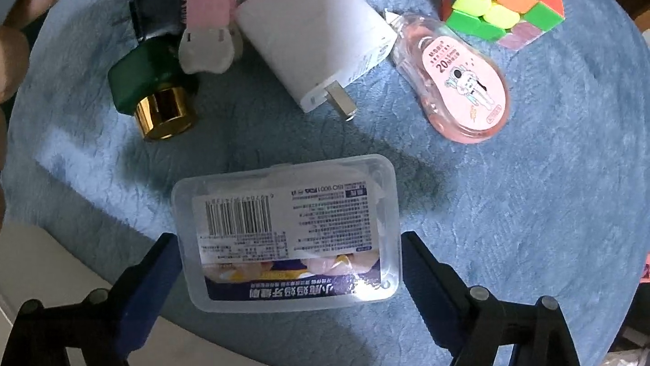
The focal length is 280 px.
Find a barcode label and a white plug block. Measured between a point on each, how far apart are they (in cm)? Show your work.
Barcode label: at (234, 216), depth ≈ 9.9 cm
White plug block: at (309, 25), depth ≈ 10.6 cm
Offset across the image ≈ 8.1 cm
Depth offset = 10.6 − 9.9 = 0.7 cm
Distance = √(offset across the image² + depth offset²) = √(8.1² + 0.7²) = 8.1 cm
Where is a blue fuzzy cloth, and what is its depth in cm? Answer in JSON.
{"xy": [517, 198], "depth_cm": 11.1}
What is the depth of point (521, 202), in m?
0.110
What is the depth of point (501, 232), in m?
0.111
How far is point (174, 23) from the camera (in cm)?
12.0
